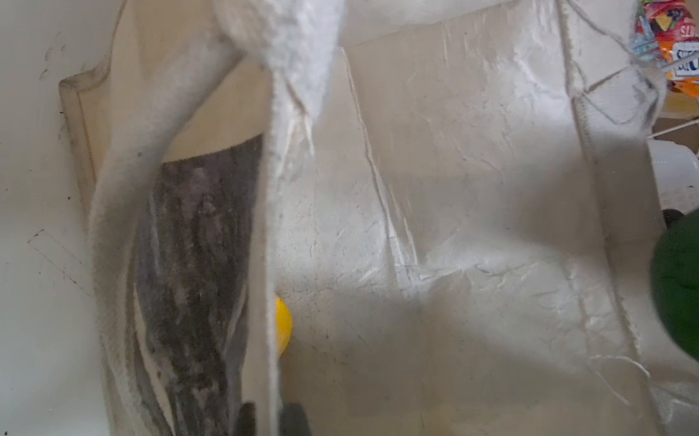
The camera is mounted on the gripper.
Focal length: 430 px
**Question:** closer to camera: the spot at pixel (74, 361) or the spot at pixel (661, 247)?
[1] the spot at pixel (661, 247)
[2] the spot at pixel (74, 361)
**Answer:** [1] the spot at pixel (661, 247)

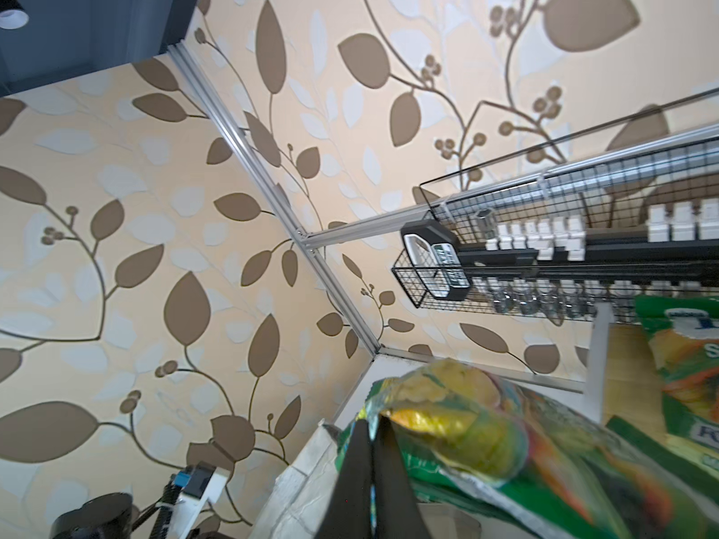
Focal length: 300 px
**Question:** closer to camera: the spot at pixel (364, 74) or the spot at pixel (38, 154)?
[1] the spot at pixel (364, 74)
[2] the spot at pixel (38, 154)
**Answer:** [1] the spot at pixel (364, 74)

